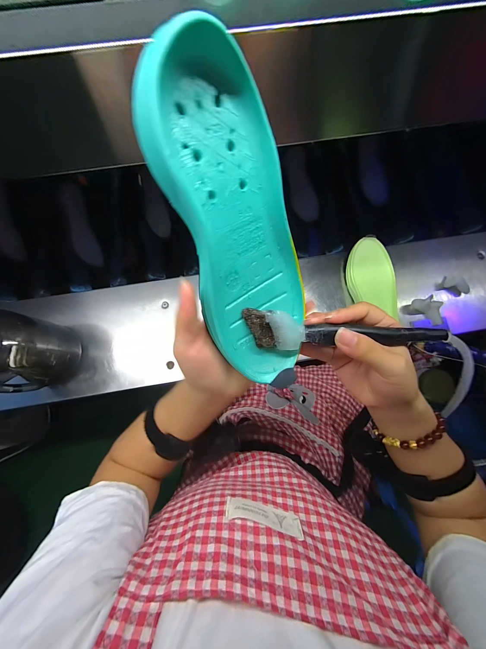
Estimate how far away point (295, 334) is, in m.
0.19
